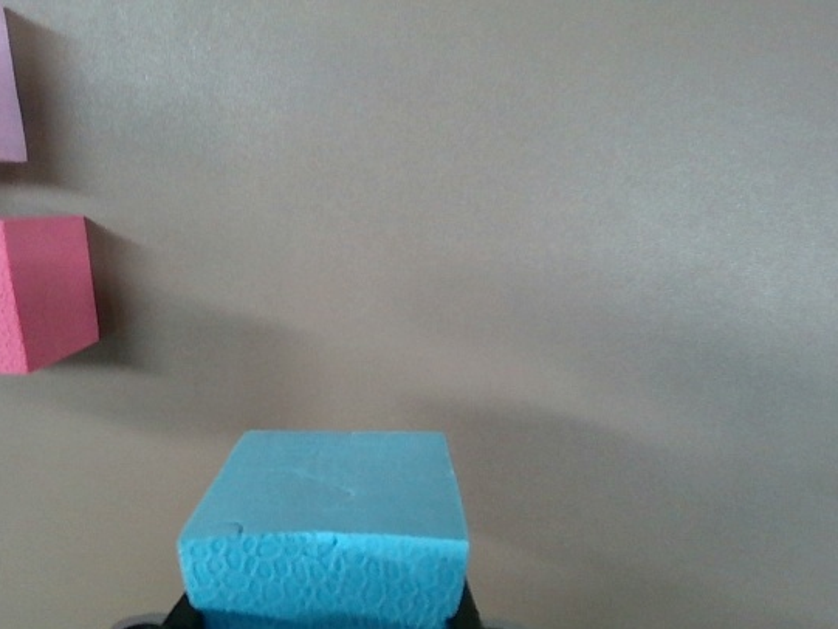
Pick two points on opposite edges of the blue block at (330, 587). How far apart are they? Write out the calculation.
True span ≈ 5.8 cm
Opposite edges: (186, 587), (462, 587)
Span in the image = 462 - 186 = 276 px
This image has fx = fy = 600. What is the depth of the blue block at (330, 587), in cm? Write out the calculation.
Depth = focal length × true span / span in the image = 600 × 5.8 / 276 = 12.6 cm
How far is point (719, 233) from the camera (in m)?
0.266
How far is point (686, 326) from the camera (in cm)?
27.9
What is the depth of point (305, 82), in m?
0.256
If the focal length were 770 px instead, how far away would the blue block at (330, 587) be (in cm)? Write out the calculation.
Depth = focal length × true span / span in the image = 770 × 5.8 / 276 = 16.2 cm
